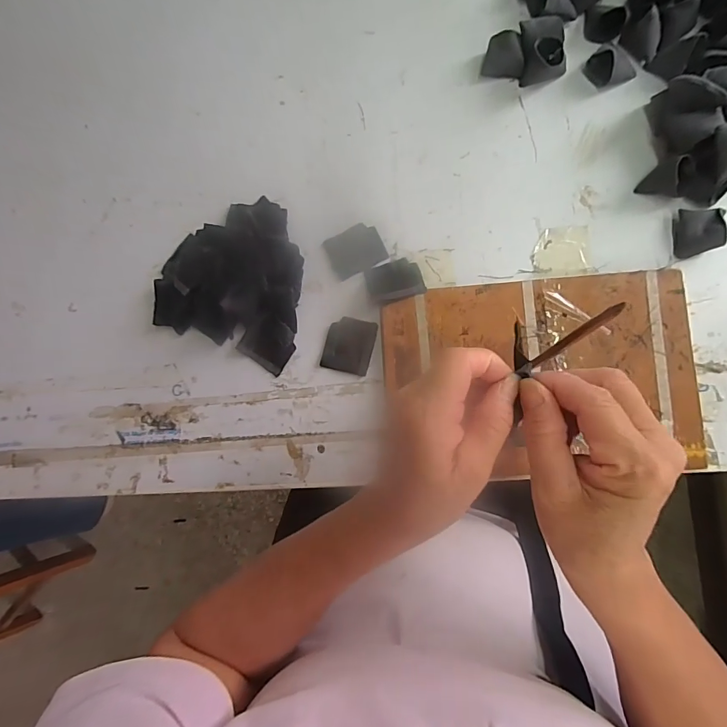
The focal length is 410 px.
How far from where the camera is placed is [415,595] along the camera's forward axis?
0.309 m

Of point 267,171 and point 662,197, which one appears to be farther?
point 267,171

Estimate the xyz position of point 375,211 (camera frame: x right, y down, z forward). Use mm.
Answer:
(14, -159, 426)

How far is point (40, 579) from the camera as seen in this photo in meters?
1.311

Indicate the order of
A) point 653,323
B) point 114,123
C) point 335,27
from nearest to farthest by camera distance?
point 653,323, point 335,27, point 114,123

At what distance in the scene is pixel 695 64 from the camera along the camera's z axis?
36.9 cm

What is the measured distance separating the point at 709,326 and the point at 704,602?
1.031 metres

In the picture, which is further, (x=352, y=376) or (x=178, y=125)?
(x=178, y=125)

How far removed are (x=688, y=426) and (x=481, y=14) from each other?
464 mm

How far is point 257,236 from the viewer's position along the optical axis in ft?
1.372

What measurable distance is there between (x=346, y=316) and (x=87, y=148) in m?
0.385

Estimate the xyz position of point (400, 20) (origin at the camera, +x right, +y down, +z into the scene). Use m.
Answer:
(0.042, -0.376, 0.446)

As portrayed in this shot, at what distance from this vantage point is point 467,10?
0.434 metres

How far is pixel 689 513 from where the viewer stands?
1014mm

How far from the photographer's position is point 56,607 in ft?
4.622

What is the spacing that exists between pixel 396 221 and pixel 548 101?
0.645 ft

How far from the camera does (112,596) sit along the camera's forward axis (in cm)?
134.3

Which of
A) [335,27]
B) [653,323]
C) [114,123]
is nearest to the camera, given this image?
[653,323]

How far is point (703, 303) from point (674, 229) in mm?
75

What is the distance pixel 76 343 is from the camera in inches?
18.88

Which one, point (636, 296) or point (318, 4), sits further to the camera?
point (318, 4)

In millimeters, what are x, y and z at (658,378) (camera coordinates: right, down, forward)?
(264, 13, 353)

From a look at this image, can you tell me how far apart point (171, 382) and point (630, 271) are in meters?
0.479
